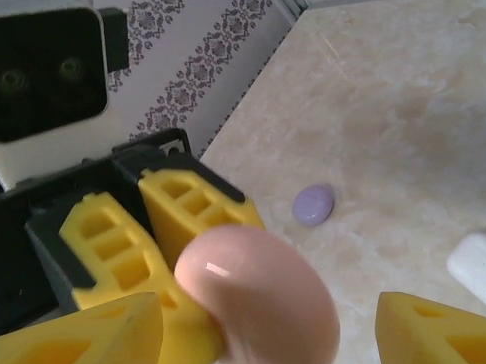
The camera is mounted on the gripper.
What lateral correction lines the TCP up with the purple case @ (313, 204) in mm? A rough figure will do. 54 right
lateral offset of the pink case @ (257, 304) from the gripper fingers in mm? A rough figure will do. 3 left
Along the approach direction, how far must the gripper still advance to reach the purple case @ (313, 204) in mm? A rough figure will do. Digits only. 316
